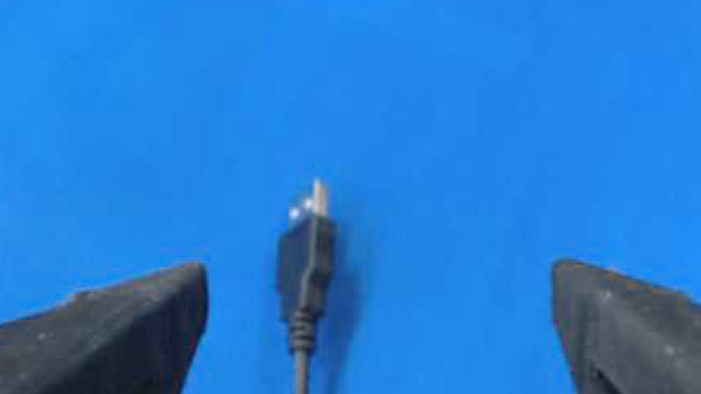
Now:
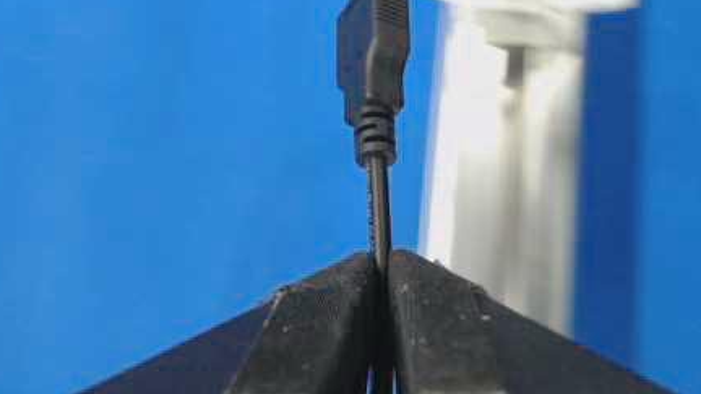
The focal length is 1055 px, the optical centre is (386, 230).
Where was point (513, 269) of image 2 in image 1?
out of view
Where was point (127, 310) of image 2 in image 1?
out of view
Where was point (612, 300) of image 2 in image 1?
out of view
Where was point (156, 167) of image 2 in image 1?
out of view
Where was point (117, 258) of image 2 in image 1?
out of view
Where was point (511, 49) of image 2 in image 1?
out of view
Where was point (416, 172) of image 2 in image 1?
out of view
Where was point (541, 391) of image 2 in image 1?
on the gripper
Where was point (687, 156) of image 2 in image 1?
out of view
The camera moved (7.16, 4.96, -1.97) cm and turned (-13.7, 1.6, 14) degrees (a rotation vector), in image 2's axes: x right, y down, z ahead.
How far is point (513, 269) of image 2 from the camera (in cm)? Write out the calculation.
Same point in image 1: out of view, so can't triangulate
Depth by eye ≈ 22.9 cm
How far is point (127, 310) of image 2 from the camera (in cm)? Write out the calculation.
Same point in image 1: out of view, so can't triangulate
Depth by eye ≈ 24.4 cm
